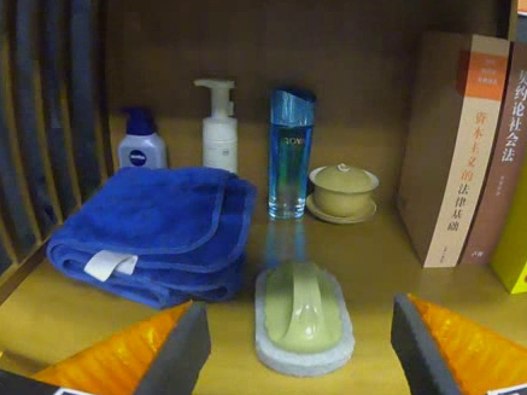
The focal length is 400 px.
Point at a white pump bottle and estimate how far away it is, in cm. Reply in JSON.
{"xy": [218, 129], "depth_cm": 48.6}
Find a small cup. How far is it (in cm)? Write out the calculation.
Pixel: (341, 181)
Opposite edges: (311, 180), (371, 200)
Size in pixels = sqrt((371 - 311)**2 + (200 - 180)**2) = 63 px
Physical size ~ 7.7 cm
Depth = focal length * physical size / size in pixels = 400 * 7.7 / 63 = 48.9 cm
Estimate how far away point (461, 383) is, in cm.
8.0
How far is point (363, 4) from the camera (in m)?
0.47
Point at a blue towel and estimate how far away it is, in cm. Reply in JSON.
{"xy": [170, 214], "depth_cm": 35.4}
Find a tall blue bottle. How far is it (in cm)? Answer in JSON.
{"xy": [293, 103], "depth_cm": 44.9}
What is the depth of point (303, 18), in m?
0.48
